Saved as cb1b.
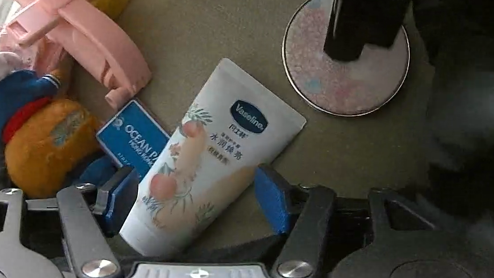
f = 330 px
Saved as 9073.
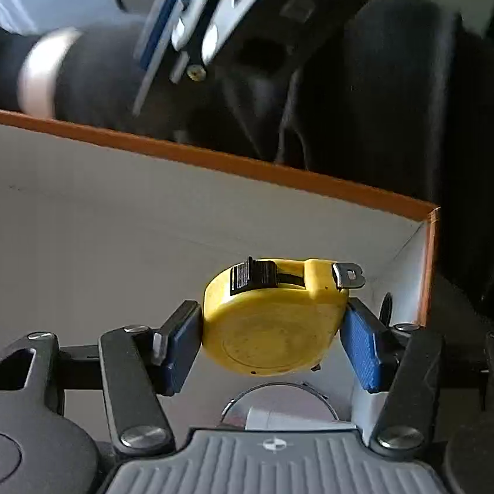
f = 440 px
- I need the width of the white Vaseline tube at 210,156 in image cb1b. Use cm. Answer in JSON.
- {"value_cm": 4.8}
